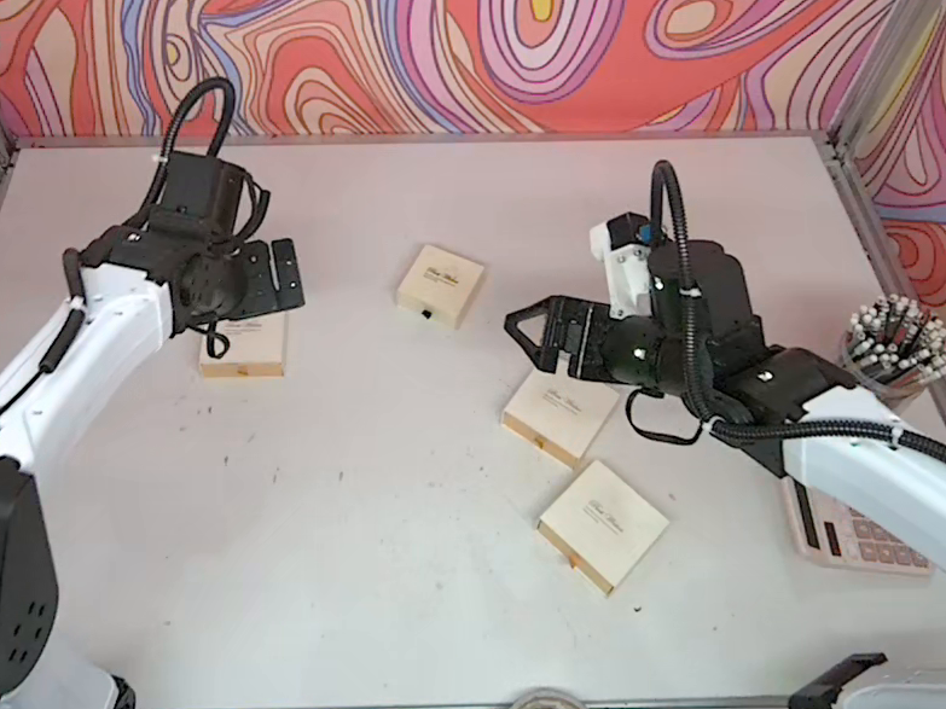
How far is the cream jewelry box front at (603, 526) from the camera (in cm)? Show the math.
Opposite edges: (570, 561), (636, 491)
Physical size ≈ 9.5 cm
Size in pixels = √((636 - 570)² + (561 - 491)²) = 96 px
Focal length ≈ 890 px
Distance from the camera = focal length × physical size / size in pixels = 890 × 9.5 / 96 = 88.1 cm
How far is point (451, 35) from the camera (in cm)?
114.1
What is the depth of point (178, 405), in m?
0.966
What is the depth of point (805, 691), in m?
0.691
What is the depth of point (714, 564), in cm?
86.3
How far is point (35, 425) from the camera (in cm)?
48.1
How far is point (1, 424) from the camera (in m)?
0.478
